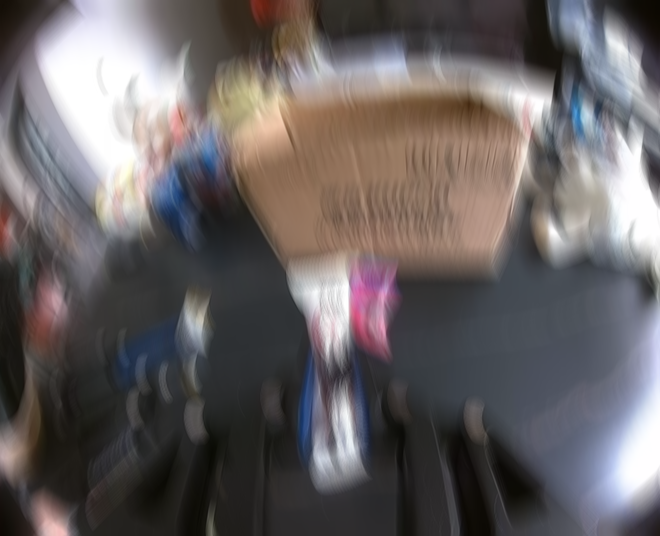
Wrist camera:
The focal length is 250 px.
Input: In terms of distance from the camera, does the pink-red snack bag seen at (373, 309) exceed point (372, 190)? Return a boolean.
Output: true
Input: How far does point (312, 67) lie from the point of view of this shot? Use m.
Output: 0.314 m
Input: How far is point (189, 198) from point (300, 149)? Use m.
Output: 0.288 m
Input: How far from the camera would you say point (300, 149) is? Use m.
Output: 0.158 m
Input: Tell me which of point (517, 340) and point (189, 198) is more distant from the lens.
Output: point (189, 198)
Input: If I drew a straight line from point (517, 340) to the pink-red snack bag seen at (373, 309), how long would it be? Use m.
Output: 0.145 m
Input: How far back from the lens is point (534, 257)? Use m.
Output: 0.225 m
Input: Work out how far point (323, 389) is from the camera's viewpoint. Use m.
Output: 0.107 m
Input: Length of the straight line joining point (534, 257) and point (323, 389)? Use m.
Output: 0.274 m
